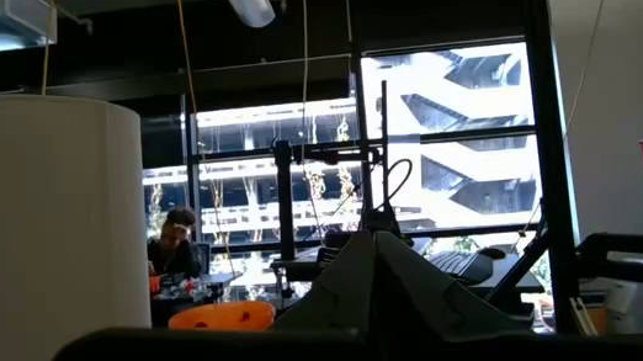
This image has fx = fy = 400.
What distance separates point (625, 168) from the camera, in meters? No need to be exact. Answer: About 2.88 m.
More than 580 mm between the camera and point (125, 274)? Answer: No.
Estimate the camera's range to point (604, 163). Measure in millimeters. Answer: About 2890 mm.
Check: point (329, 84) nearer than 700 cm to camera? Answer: Yes.
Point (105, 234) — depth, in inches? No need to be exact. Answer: About 14 in.
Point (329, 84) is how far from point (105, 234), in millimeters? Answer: About 3145 mm.
